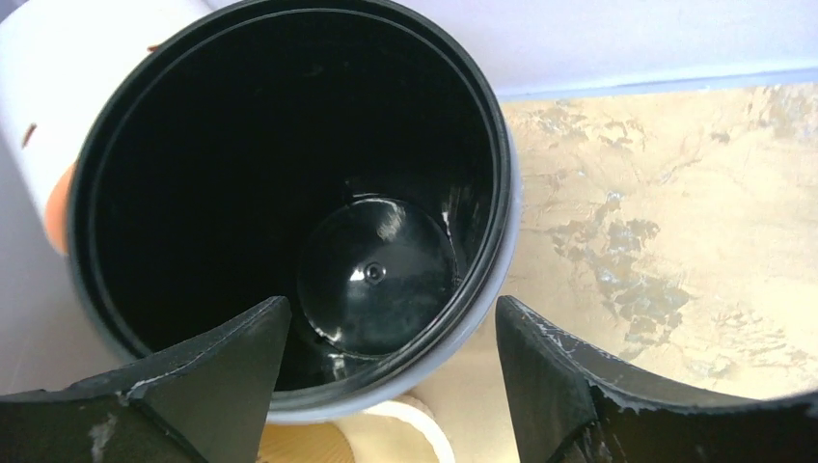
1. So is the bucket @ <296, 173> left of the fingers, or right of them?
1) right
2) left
2
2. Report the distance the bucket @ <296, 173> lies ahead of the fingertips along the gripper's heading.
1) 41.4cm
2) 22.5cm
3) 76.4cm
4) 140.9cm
2
